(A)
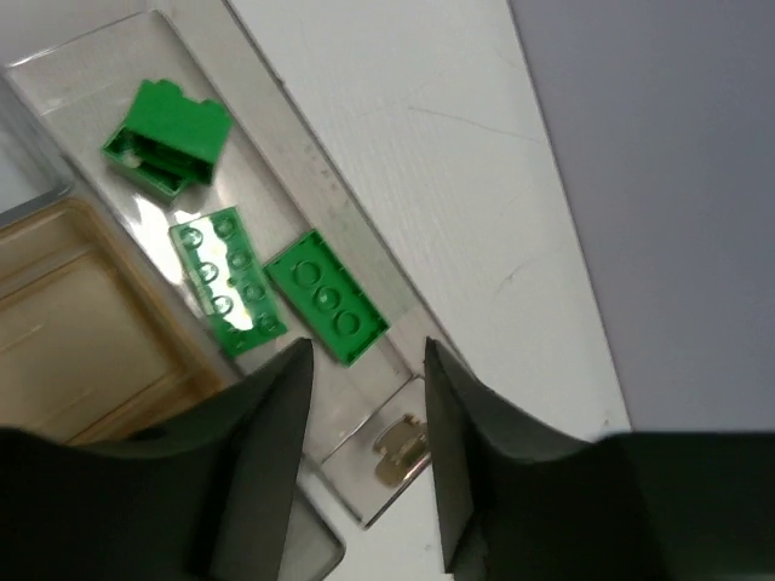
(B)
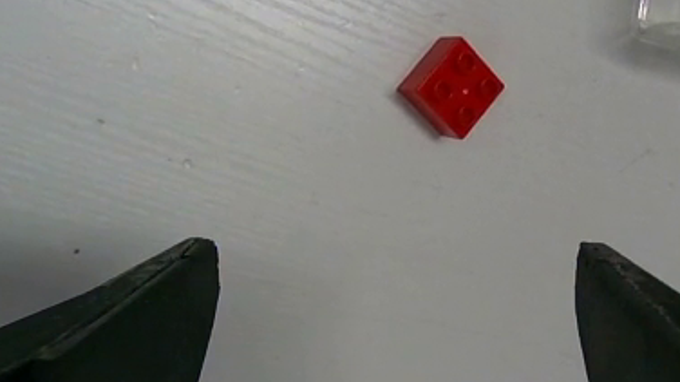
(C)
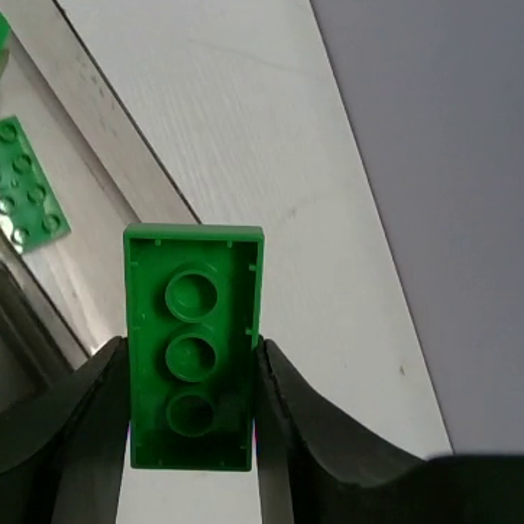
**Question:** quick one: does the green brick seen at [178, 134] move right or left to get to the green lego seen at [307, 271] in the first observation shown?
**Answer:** right

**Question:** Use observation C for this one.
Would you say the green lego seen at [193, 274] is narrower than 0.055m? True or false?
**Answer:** true

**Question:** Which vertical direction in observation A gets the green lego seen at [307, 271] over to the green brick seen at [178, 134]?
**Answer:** up

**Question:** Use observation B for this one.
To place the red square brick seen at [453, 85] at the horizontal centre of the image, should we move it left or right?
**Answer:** left

